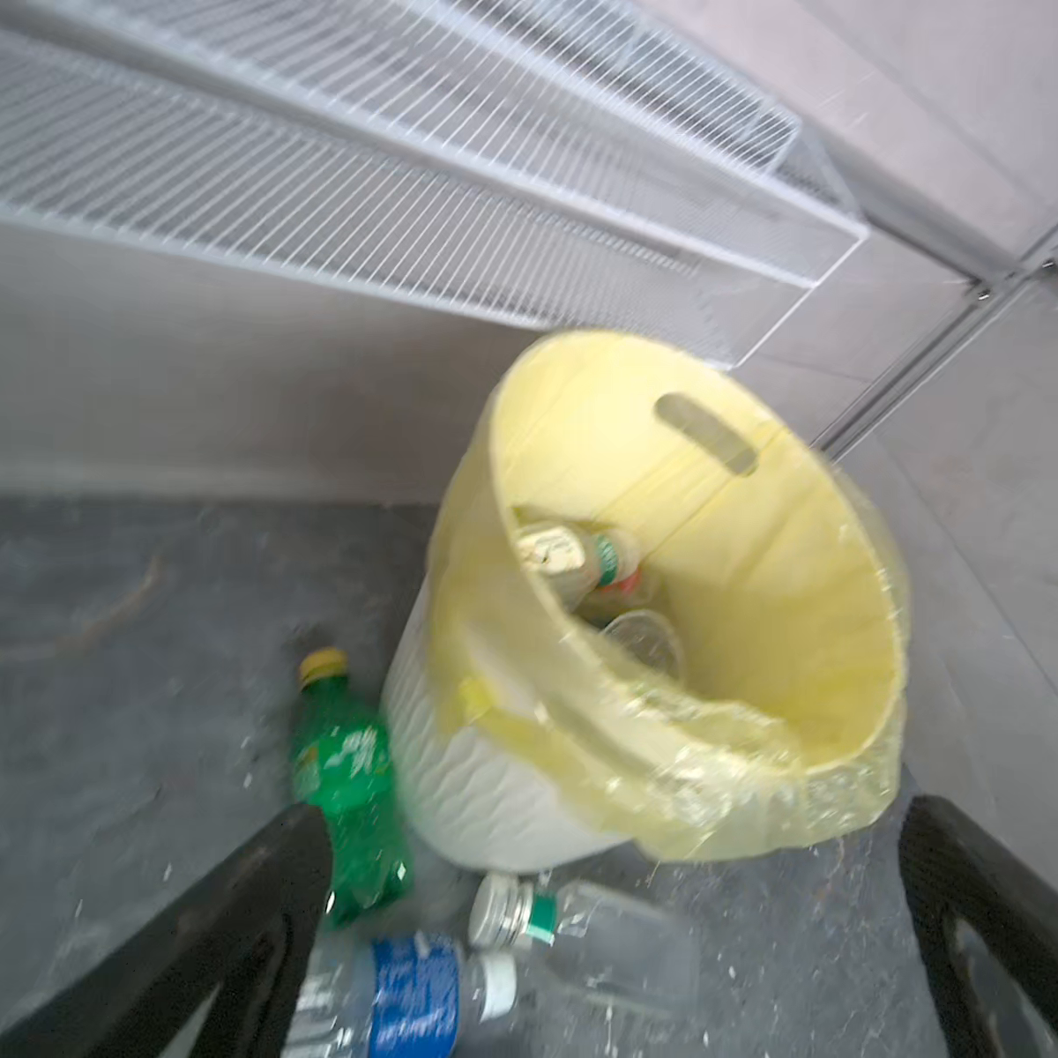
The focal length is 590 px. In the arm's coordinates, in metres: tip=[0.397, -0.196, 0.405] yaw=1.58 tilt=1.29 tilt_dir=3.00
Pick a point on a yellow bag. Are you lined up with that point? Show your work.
Yellow bag: pixel (622, 435)
Going straight down, the gripper lands at: (287, 1057)
Gap right in the picture ≈ 0.090 m
Gap up in the picture ≈ 0.315 m
Picture right, in the arm's axes = (cos(yaw), sin(yaw)) = (cos(1.58), sin(1.58)) = (-0.009, 1.000)
Picture up, in the arm's axes = (-sin(yaw), cos(yaw)) = (-1.000, -0.009)
Move = gap right · picture right + gap up · picture up = 0.090 · (-0.009, 1.000) + 0.315 · (-1.000, -0.009) = (-0.316, 0.087) m
Target = tip + move = (0.397, -0.196) + (-0.316, 0.087) = (0.081, -0.109) m
Distance to move = √((-0.316)² + 0.087²) = 0.328 m
Lined up (within 0.02 m)? 0.328 ≥ 0.02, so no
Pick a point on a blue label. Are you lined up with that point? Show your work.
Blue label: pixel (416, 1004)
Going straight down, the gripper lands at: (287, 1057)
Gap right in the picture ≈ 0.052 m
Gap up in the picture ≈ 0.018 m
Picture right, in the arm's axes = (cos(yaw), sin(yaw)) = (cos(1.58), sin(1.58)) = (-0.009, 1.000)
Picture up, in the arm's axes = (-sin(yaw), cos(yaw)) = (-1.000, -0.009)
Move = gap right · picture right + gap up · picture up = 0.052 · (-0.009, 1.000) + 0.018 · (-1.000, -0.009) = (-0.018, 0.052) m
Target = tip + move = (0.397, -0.196) + (-0.018, 0.052) = (0.379, -0.144) m
Distance to move = √((-0.018)² + 0.052²) = 0.055 m
Lined up (within 0.02 m)? 0.055 ≥ 0.02, so no
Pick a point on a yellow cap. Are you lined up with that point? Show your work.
Yellow cap: pixel (328, 663)
Going straight down, the gripper lands at: (287, 1057)
Gap right in the picture ≈ -0.049 m, ignoring height (the point only appears right of the landing spot because of the viewpoint)
Gap up in the picture ≈ 0.195 m
Picture right, in the arm's axes = (cos(yaw), sin(yaw)) = (cos(1.58), sin(1.58)) = (-0.009, 1.000)
Picture up, in the arm's axes = (-sin(yaw), cos(yaw)) = (-1.000, -0.009)
Move = gap right · picture right + gap up · picture up = -0.049 · (-0.009, 1.000) + 0.195 · (-1.000, -0.009) = (-0.195, -0.051) m
Target = tip + move = (0.397, -0.196) + (-0.195, -0.051) = (0.202, -0.247) m
Distance to move = √((-0.195)² + (-0.051)²) = 0.202 m
Lined up (within 0.02 m)? 0.202 ≥ 0.02, so no
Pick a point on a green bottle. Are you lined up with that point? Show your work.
Green bottle: pixel (339, 747)
Going straight down, the gripper lands at: (287, 1057)
Gap right in the picture ≈ -0.026 m, ignoring height (the point only appears right of the landing spot because of the viewpoint)
Gap up in the picture ≈ 0.137 m
Picture right, in the arm's axes = (cos(yaw), sin(yaw)) = (cos(1.58), sin(1.58)) = (-0.009, 1.000)
Picture up, in the arm's axes = (-sin(yaw), cos(yaw)) = (-1.000, -0.009)
Move = gap right · picture right + gap up · picture up = -0.026 · (-0.009, 1.000) + 0.137 · (-1.000, -0.009) = (-0.137, -0.027) m
Target = tip + move = (0.397, -0.196) + (-0.137, -0.027) = (0.260, -0.223) m
Distance to move = √((-0.137)² + (-0.027)²) = 0.140 m
Lined up (within 0.02 m)? 0.140 ≥ 0.02, so no
